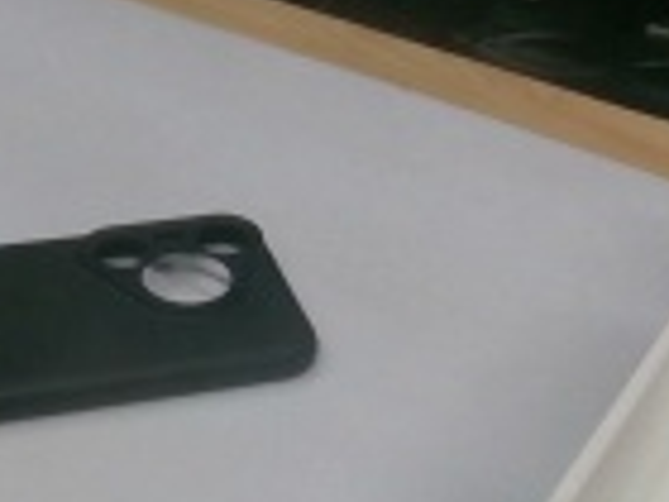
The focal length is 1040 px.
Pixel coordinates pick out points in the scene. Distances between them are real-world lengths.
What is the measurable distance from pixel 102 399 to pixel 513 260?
0.531 feet

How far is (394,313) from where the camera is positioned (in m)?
0.347

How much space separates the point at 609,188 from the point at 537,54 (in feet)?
5.654

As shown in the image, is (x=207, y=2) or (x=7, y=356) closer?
(x=7, y=356)

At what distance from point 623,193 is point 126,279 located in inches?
8.22

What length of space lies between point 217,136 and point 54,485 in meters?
0.202

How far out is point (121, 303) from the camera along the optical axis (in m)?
0.318

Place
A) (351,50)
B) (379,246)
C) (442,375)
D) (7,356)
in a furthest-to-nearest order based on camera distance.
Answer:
(351,50) → (379,246) → (442,375) → (7,356)

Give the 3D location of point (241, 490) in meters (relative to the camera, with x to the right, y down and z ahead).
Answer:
(-0.025, 0.064, 0.276)

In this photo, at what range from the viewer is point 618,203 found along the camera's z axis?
0.424 m

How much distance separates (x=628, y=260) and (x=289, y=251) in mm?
123

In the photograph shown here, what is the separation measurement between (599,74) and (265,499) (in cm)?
188.2

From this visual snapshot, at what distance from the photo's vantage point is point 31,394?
28.3cm

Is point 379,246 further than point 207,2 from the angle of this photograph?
No

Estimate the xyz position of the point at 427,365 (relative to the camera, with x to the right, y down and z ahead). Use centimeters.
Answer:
(2.8, 3.6, 32.7)

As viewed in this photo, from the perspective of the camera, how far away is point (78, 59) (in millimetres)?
484

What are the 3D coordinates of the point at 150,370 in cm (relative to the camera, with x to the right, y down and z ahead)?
(-5.4, 3.5, 29.6)

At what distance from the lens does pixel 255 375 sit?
0.308m

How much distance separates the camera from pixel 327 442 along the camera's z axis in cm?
29.4

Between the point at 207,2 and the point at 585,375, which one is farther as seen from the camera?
the point at 207,2

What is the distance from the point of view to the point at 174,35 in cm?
52.0

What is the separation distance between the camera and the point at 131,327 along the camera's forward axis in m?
0.309

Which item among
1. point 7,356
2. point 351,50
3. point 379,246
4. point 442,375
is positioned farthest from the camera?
point 351,50
